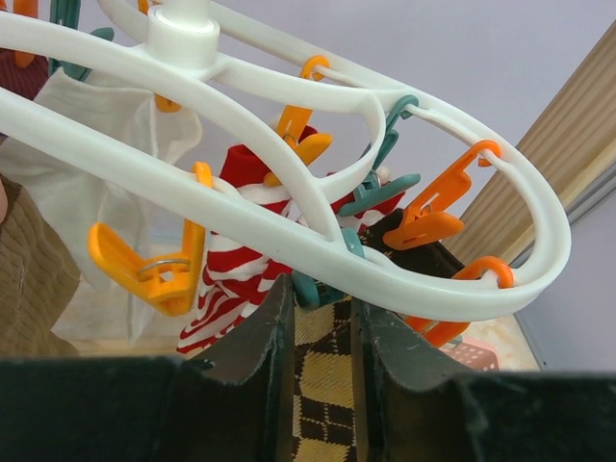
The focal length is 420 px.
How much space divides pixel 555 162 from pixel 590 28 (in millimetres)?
418

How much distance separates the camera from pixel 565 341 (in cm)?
78.4

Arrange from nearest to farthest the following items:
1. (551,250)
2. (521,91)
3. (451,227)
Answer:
(551,250) → (451,227) → (521,91)

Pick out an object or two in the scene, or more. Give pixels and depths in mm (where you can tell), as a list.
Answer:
- teal clip (307, 290): 137 mm
- hanger (229, 206)
- argyle sock (324, 386)

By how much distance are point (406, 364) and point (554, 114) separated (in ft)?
0.714

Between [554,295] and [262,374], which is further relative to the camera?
[554,295]

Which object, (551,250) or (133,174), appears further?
(551,250)

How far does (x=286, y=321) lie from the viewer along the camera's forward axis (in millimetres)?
113

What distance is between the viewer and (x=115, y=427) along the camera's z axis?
0.110 feet

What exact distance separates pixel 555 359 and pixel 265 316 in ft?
2.914

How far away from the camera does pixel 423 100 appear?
19.4cm

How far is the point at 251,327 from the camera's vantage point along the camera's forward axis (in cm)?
9.6

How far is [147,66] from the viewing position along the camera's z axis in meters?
0.139

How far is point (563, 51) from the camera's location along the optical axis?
526 millimetres

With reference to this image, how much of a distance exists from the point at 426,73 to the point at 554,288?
552 millimetres

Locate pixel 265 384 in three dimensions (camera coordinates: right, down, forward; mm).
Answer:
(-8, 29, 79)

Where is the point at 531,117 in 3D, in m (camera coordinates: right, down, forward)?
(0.333, -0.168, 0.600)

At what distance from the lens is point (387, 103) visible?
0.190 metres
